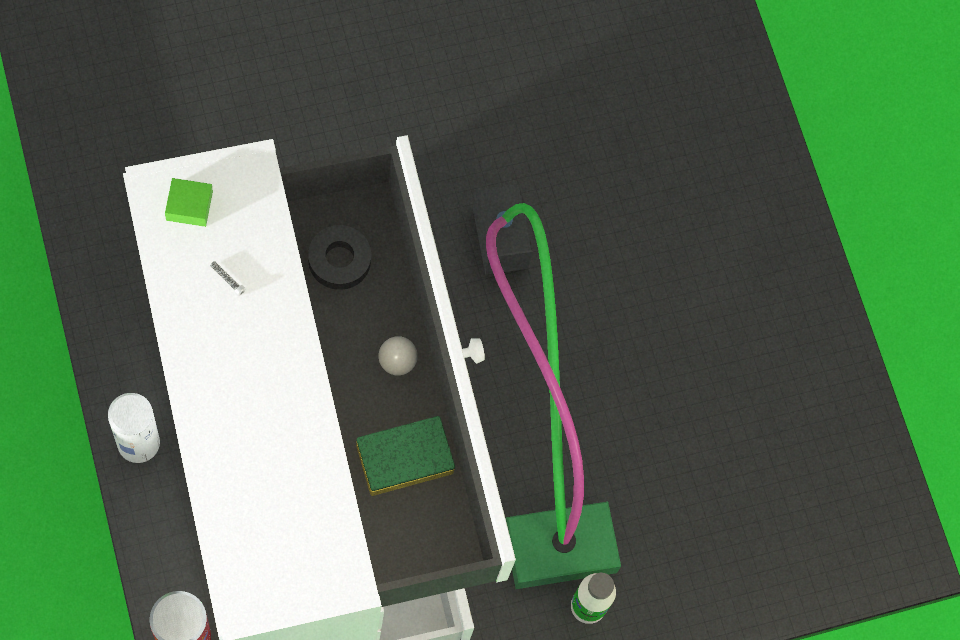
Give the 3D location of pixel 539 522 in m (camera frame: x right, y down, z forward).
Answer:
(0.074, 0.251, 2.576)

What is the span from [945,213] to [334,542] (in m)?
1.731

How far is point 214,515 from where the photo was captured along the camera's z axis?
2107mm

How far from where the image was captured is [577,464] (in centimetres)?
246.4

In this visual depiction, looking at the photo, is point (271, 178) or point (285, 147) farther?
point (285, 147)

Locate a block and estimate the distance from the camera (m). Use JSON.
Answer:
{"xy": [188, 202], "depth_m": 2.193}

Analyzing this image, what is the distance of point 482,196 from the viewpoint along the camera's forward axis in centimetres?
269.0

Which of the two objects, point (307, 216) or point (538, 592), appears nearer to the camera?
point (307, 216)

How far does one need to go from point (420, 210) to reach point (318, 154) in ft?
1.787

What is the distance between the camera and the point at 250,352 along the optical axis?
2167 mm

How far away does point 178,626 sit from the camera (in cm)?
242.0

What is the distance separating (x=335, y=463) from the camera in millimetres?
2134

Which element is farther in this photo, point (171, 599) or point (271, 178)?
point (171, 599)

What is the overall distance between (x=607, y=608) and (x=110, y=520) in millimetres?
625

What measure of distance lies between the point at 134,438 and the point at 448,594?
1.382ft

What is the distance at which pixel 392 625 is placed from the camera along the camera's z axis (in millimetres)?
2547

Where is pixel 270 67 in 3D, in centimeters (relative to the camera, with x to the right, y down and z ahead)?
(-28.2, -34.0, 279.9)

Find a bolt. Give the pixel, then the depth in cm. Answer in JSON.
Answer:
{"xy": [228, 279], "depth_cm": 218.1}

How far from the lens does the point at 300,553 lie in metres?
2.100
